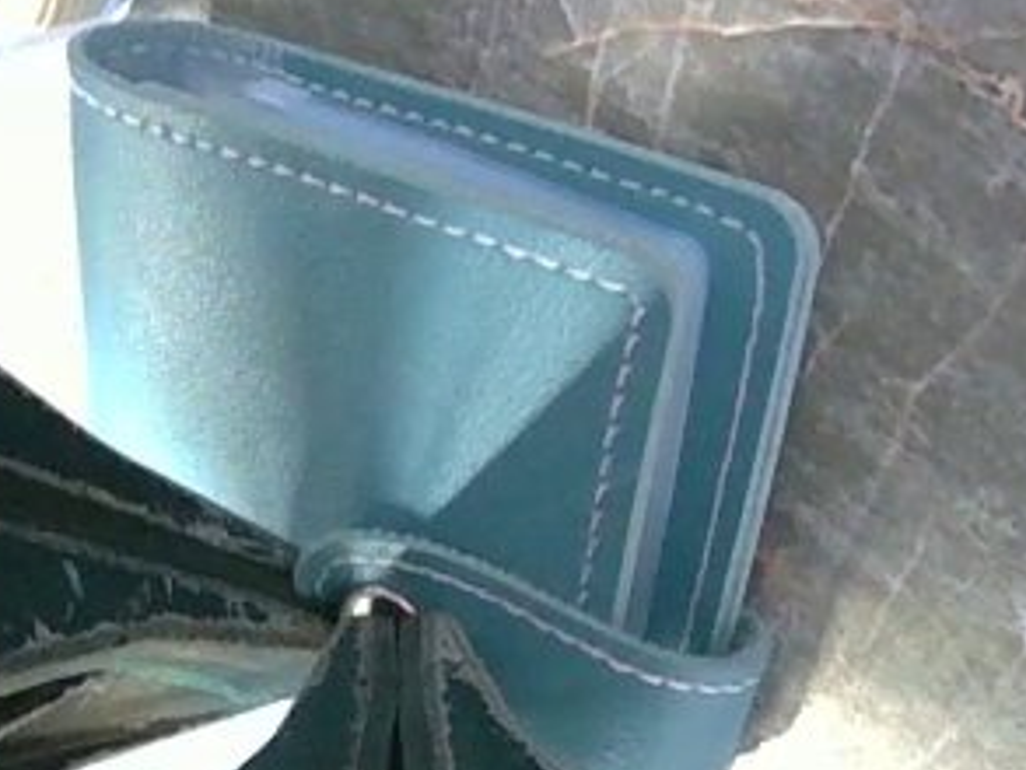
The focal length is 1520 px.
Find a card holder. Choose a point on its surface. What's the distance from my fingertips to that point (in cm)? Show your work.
Where the fingertips would meet: at (404, 642), depth ~ 14.9 cm
Card holder: at (449, 313), depth ~ 13.4 cm
Ahead = object depth - fingertip depth = 13.4 - 14.9 = -1.5 cm
Right of the fingertips ~ 0.4 cm
Down from the fingertips ~ -3.1 cm
Total distance = sqrt(ahead**2 + right**2 + down**2) = sqrt((-1.5)**2 + 0.4**2 + (-3.1)**2) = 3.5 cm
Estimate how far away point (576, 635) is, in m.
0.138
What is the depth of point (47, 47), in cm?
17.7
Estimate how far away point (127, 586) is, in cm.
12.1
